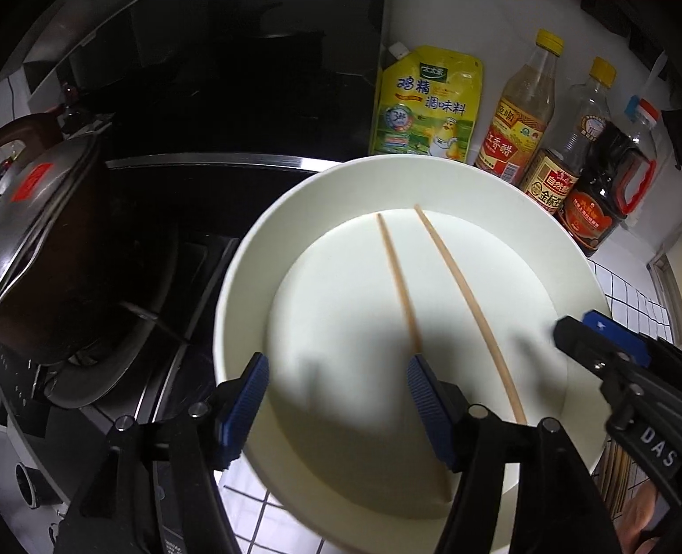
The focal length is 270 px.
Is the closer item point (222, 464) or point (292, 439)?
point (222, 464)

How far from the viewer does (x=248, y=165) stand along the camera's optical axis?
0.330 meters

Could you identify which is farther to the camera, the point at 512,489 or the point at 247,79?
the point at 247,79

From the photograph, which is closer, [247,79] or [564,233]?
[564,233]

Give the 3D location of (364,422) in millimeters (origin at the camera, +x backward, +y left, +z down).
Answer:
(-152, -15, 91)

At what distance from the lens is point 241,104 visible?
0.266 metres

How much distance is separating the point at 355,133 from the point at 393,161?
0.333 feet

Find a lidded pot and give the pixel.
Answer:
(40, 240)

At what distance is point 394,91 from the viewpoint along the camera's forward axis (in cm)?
26.8

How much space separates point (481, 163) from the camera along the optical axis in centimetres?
28.2

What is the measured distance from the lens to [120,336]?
14.7cm

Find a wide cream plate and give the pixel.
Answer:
(233, 302)

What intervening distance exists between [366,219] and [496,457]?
21.5 cm

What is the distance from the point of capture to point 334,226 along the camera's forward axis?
23.2cm

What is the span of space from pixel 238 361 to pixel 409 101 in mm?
325

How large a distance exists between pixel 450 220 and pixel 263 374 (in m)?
0.223

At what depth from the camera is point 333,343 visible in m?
0.180

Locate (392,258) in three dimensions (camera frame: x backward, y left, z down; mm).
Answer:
(-219, -42, -16)

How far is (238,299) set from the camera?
0.145 m
